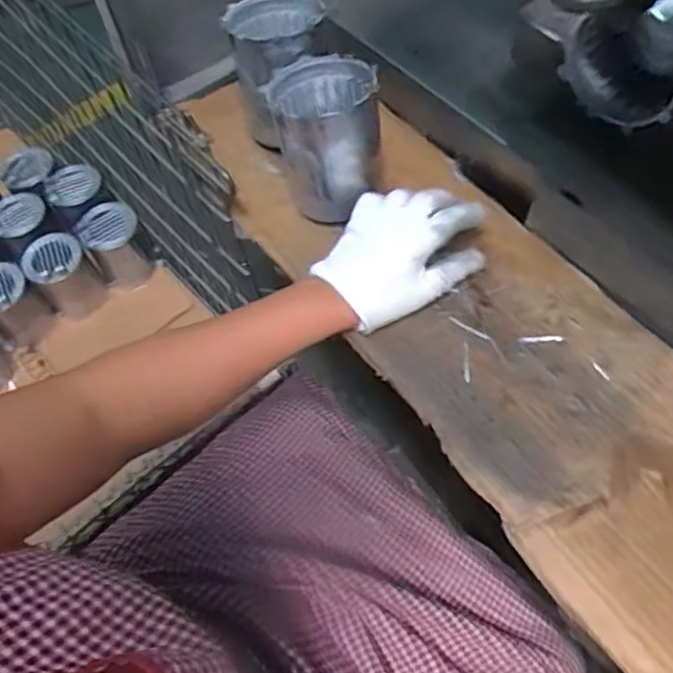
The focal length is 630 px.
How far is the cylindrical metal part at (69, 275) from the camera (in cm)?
99.5
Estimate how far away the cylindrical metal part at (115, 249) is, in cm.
101.6
